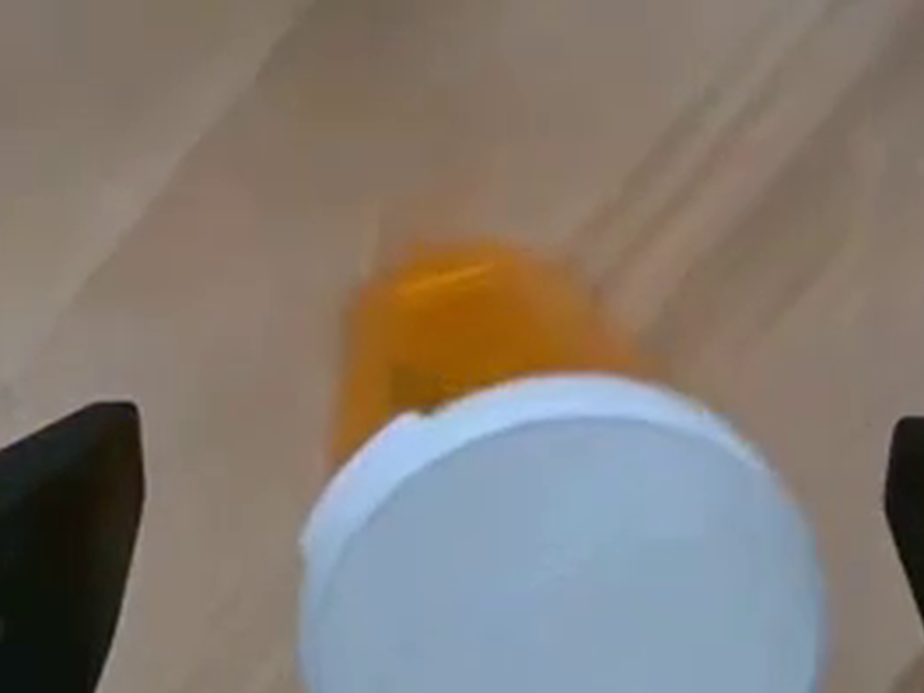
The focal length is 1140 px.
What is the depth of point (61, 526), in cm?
8.7
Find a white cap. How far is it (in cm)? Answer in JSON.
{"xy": [558, 603], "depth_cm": 9.2}
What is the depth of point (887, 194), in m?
0.156
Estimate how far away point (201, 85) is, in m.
0.144
